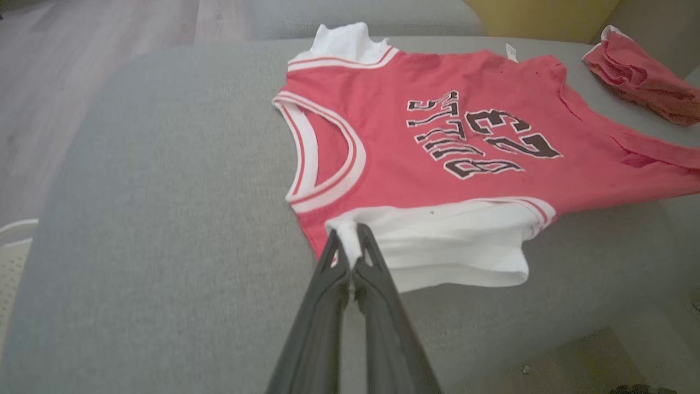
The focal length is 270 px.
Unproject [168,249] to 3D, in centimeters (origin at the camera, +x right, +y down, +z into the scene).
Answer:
(-14.3, 3.1, 20.8)

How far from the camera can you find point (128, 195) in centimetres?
23.0

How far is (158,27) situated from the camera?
1.15 m

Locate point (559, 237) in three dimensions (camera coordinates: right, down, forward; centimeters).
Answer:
(21.1, 2.8, 26.5)

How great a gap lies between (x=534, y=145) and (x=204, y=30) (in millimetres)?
1424

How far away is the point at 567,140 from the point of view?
30.1 cm

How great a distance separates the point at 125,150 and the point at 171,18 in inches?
55.69

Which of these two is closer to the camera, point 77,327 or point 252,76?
point 77,327

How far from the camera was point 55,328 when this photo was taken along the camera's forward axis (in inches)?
6.97

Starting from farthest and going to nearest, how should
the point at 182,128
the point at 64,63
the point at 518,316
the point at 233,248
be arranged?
the point at 64,63 → the point at 182,128 → the point at 518,316 → the point at 233,248

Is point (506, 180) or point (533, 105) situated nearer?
point (506, 180)

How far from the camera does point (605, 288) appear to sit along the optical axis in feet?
0.86

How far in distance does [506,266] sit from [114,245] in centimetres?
28.7

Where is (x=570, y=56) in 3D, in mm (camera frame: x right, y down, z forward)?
(417, -289, 486)

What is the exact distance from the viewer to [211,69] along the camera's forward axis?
1.128 feet

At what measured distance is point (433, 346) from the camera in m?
0.21

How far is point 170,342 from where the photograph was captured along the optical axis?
17.9 cm

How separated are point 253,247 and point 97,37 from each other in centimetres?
150.1

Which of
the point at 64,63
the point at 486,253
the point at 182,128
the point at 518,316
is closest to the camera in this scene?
the point at 486,253

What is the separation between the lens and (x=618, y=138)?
0.975 ft

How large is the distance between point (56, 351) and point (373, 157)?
0.29 m

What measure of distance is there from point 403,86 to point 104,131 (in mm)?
343

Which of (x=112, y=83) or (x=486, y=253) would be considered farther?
(x=112, y=83)
